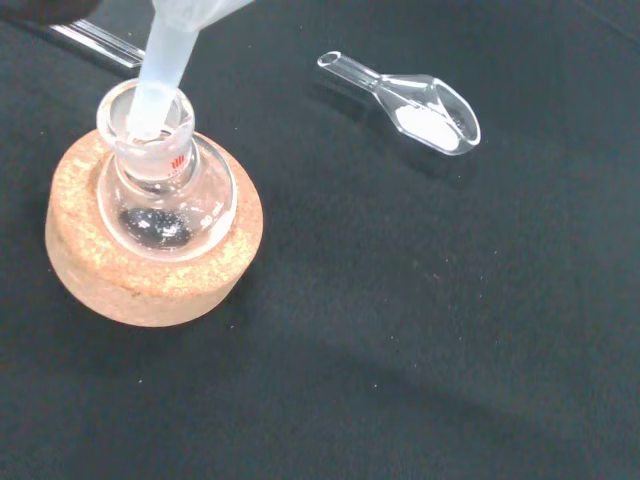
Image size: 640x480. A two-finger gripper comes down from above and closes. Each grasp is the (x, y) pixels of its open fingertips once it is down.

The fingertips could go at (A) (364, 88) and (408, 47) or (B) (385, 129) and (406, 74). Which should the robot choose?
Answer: B

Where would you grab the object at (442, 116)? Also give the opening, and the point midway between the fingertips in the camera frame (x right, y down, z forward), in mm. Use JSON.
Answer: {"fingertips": [[401, 68], [416, 155]], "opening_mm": 68, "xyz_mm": [51, -77, 361]}

